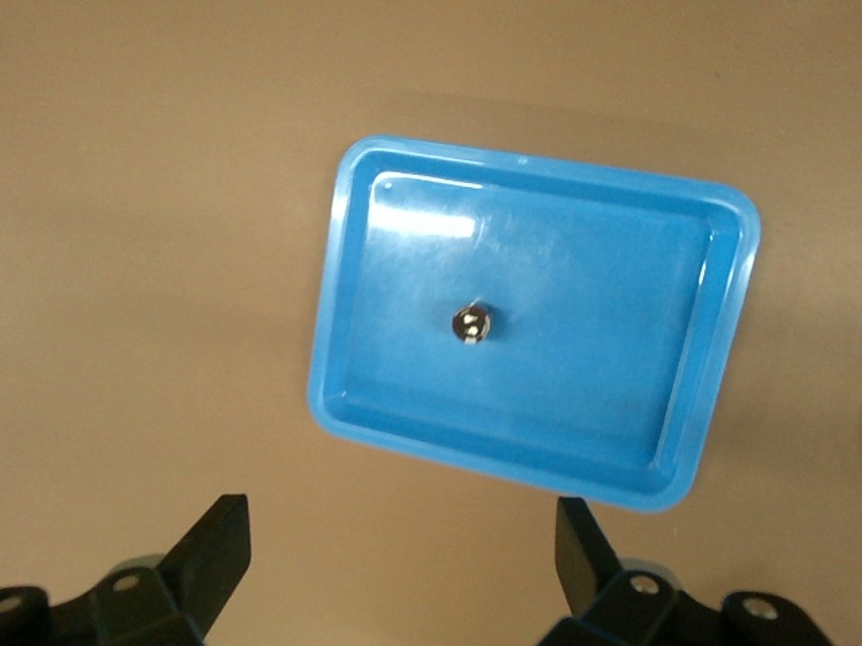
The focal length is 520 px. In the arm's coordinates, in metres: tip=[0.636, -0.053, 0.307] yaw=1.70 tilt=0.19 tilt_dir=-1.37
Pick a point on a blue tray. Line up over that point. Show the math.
Blue tray: pixel (606, 275)
Where the gripper would land: (489, 363)
Offset right in the picture ≈ 0.098 m
Offset up in the picture ≈ 0.075 m
Picture right, in the arm's axes = (cos(yaw), sin(yaw)) = (cos(1.70), sin(1.70)) = (-0.129, 0.992)
Picture up, in the arm's axes = (-sin(yaw), cos(yaw)) = (-0.992, -0.129)
Move = offset right × picture right + offset up × picture up = 0.098 × (-0.129, 0.992) + 0.075 × (-0.992, -0.129) = (-0.087, 0.088) m
Target = tip + move = (0.636, -0.053) + (-0.087, 0.088) = (0.549, 0.035) m
Distance to move = √((-0.087)² + 0.088²) = 0.124 m
Lined up before moving (within 0.02 m)? 0.124 ≥ 0.02, so no
